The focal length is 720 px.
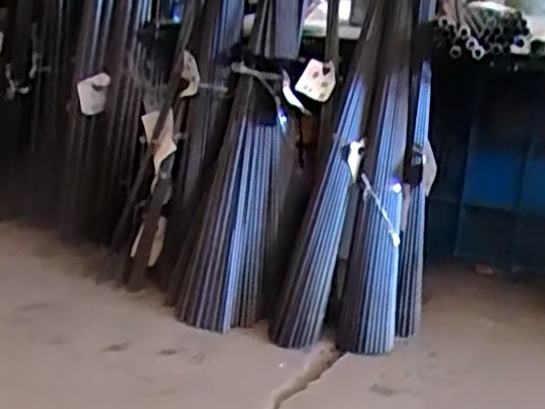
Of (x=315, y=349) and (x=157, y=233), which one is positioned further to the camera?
(x=157, y=233)

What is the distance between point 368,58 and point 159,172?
519mm

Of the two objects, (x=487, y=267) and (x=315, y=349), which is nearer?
(x=315, y=349)

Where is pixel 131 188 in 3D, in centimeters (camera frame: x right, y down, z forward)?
(-32.9, -3.8, 167.6)

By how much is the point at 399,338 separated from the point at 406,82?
20.21 inches

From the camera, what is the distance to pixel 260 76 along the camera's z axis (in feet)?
4.805

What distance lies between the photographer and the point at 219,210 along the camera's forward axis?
1.581m

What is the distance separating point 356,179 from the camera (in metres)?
1.445

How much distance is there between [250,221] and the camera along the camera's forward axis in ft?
5.189

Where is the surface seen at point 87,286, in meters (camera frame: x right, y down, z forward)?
(-0.419, 0.185, 1.620)

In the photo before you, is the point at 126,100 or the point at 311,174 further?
the point at 126,100

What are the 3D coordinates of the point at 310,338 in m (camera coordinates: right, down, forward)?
(0.074, 0.265, 1.426)

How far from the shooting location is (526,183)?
1710 millimetres

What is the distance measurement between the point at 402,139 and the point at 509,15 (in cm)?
30.5

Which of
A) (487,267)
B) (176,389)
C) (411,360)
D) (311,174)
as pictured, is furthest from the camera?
(487,267)

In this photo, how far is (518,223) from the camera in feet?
5.762

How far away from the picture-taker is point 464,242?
1.798 metres

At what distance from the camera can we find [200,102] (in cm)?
159.4

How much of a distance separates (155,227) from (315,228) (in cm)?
36.7

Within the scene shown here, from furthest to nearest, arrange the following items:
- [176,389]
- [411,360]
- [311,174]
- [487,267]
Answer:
[487,267], [311,174], [411,360], [176,389]

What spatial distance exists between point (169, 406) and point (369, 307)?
454mm

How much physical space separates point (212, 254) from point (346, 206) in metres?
0.313

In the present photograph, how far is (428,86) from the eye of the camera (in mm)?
1465
